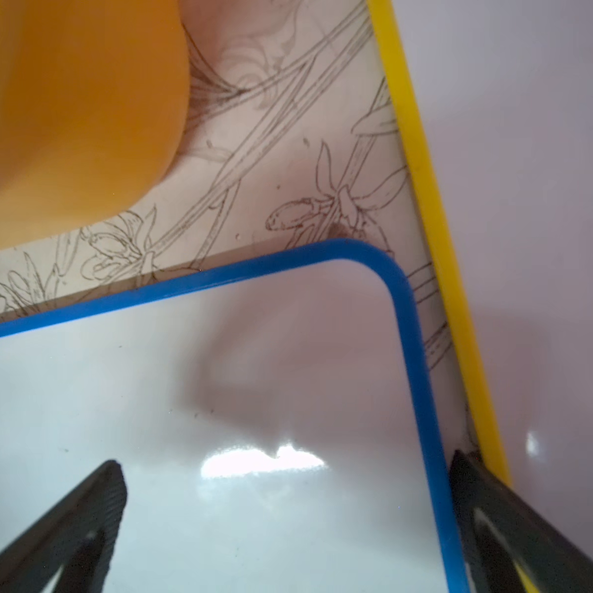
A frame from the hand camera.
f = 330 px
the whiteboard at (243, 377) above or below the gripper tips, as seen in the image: above
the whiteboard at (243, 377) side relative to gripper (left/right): left
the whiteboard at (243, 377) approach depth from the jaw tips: 1 inch
